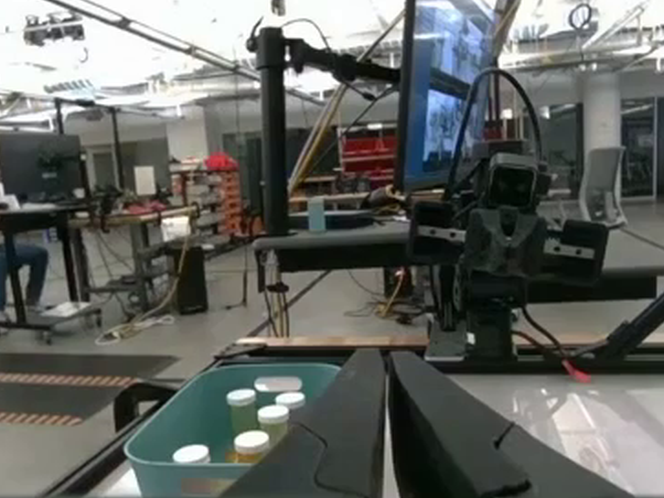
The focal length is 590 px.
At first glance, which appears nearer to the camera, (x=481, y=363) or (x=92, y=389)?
(x=481, y=363)

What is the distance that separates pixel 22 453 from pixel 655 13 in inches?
164.17

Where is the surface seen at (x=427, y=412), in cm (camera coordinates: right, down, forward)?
(1.3, 2.2, 7.8)

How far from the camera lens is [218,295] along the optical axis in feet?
12.279

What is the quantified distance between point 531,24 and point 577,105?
59.2cm

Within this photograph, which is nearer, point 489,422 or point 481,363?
point 489,422

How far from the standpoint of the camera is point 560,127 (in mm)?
3863

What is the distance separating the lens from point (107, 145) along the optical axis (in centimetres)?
454.7

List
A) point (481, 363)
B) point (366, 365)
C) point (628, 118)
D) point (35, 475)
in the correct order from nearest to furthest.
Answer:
point (366, 365) → point (481, 363) → point (35, 475) → point (628, 118)

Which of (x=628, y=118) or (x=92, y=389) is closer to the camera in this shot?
(x=92, y=389)

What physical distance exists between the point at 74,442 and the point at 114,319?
1.419 meters

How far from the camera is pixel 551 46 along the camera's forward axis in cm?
383.3

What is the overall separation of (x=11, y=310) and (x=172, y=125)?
1.759 m

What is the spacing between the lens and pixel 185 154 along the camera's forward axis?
14.734 feet

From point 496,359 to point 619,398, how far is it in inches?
4.85

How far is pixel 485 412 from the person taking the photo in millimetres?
78

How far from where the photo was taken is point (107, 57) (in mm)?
4289

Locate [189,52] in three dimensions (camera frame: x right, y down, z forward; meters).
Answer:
(-1.008, -1.384, 4.226)

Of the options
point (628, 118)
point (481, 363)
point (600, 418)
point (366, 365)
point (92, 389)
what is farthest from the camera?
point (628, 118)

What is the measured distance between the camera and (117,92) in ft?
14.292

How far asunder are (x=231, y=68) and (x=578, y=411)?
414.0cm

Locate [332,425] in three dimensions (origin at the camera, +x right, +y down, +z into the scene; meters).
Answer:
(0.000, 0.022, 0.073)

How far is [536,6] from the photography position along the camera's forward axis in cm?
376.6
